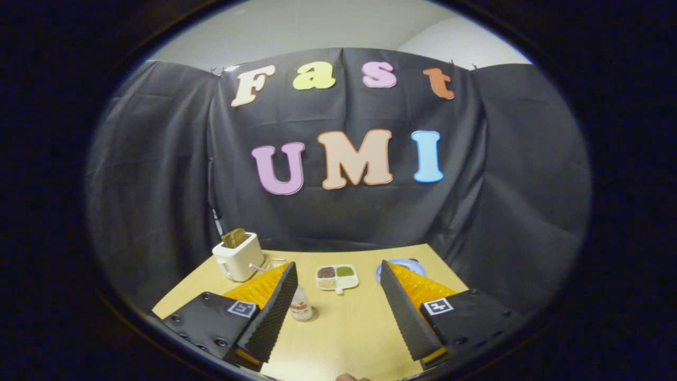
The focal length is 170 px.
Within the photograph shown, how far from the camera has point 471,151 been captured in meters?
0.717

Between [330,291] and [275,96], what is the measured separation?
3.502 feet

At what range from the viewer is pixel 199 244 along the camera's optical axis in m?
0.760

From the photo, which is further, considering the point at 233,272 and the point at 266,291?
the point at 233,272

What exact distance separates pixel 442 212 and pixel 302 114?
0.924 metres

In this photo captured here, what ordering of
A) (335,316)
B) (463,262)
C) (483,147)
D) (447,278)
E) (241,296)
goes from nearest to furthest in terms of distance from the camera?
1. (241,296)
2. (335,316)
3. (447,278)
4. (483,147)
5. (463,262)

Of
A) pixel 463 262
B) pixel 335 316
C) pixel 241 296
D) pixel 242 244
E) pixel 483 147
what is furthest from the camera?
pixel 463 262

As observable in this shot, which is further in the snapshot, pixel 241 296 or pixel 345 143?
pixel 345 143

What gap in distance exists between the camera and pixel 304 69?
0.685 metres

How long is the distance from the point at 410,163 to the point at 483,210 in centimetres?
53.8

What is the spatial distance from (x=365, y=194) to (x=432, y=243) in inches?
19.43

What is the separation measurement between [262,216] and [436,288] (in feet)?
3.275

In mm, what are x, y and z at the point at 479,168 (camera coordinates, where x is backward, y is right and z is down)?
(-718, 753, -180)

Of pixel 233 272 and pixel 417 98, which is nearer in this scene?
pixel 233 272

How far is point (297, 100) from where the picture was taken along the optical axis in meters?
0.741

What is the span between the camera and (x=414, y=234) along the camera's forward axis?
0.843 metres

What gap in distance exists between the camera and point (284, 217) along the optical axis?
91.8cm

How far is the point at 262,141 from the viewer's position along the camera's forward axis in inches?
32.01

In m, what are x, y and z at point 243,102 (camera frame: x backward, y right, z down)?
(-0.754, -0.586, -0.640)

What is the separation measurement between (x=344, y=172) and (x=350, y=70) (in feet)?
2.133

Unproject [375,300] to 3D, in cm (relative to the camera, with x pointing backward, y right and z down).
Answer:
(-44.8, 10.7, 37.5)

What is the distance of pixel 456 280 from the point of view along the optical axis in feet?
1.504

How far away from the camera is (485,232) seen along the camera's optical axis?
27.65 inches
